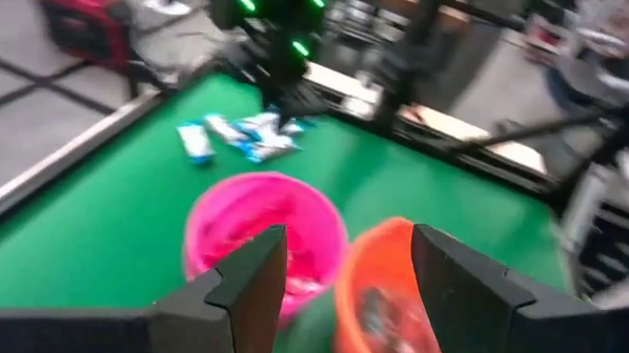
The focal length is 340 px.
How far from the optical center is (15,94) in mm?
1733

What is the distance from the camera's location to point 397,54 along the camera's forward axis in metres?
0.57

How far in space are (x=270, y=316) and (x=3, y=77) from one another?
94.82 inches

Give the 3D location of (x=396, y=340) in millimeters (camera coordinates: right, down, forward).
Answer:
(74, 149, 303)

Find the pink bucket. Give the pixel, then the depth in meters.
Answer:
(237, 209), 0.376 meters

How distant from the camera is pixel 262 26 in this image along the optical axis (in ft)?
1.22

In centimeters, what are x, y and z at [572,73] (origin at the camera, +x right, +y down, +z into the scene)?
(158.9, -63.8, 204.7)

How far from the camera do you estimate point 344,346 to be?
0.29 metres

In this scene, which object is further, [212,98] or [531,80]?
[531,80]

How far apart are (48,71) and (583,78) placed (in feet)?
10.14

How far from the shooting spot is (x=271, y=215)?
0.39 meters

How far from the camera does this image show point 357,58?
254.7 centimetres

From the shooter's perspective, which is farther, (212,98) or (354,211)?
(212,98)

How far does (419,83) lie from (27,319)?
24.65 inches

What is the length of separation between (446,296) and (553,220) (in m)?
0.66

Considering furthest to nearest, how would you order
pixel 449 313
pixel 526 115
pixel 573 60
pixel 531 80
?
pixel 531 80, pixel 526 115, pixel 573 60, pixel 449 313

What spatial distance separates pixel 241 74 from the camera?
39.6 cm

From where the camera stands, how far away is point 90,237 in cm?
39.8

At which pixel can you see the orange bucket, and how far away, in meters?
(388, 295), 0.332 meters
